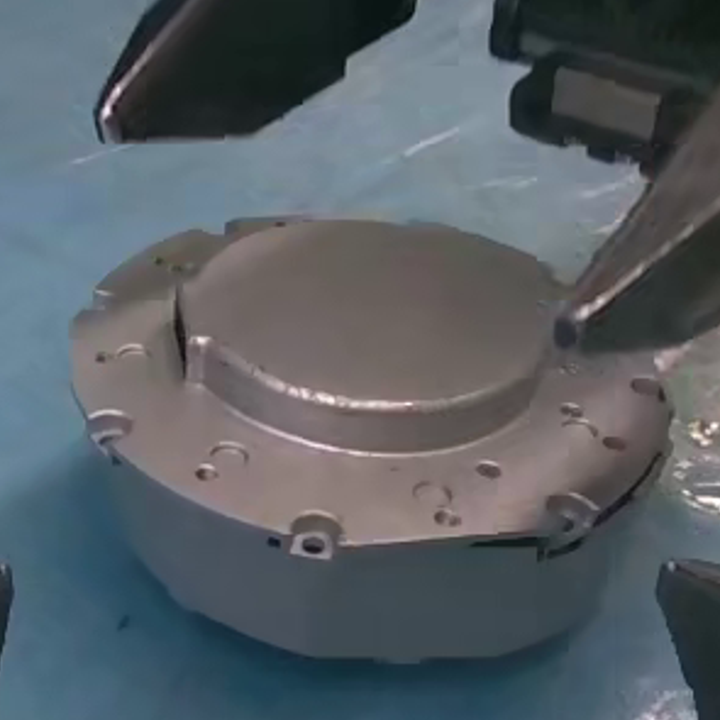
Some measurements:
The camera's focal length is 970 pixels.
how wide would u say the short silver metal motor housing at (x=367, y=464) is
Roughly 8.0 centimetres
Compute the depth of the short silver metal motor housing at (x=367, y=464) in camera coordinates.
Roughly 13.0 centimetres
